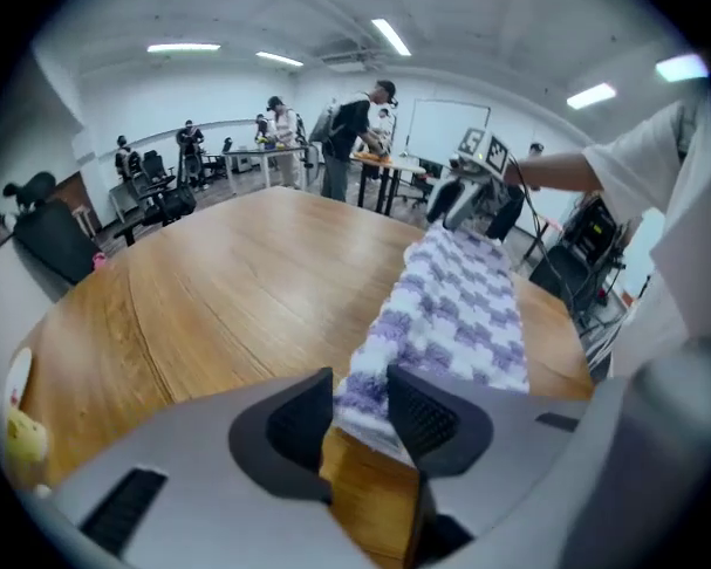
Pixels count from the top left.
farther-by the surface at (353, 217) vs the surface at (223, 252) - 0.164 metres.
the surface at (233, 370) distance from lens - 0.141 metres.
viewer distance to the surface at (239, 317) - 0.180 metres.
